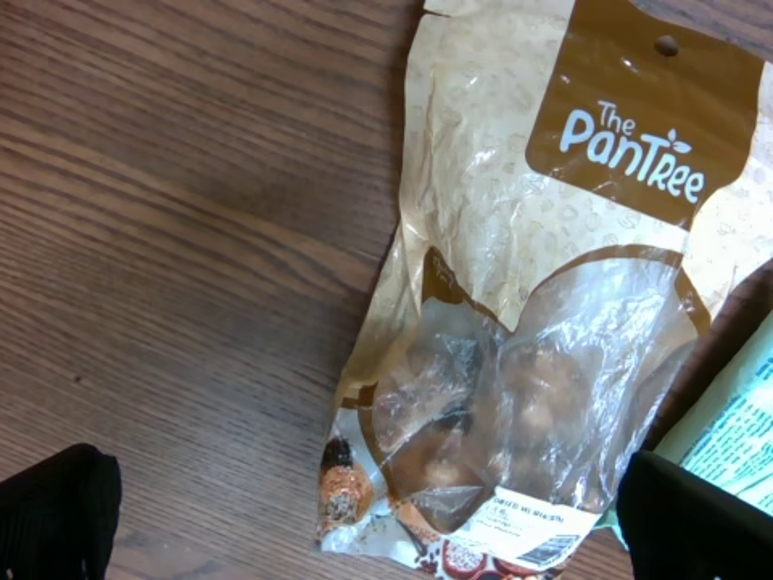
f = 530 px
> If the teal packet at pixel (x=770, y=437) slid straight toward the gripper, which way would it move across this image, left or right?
Left
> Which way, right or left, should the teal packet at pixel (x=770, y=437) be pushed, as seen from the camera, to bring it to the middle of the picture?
Left
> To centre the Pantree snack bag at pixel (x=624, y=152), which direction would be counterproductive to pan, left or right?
Left
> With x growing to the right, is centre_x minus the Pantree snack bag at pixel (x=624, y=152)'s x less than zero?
Yes
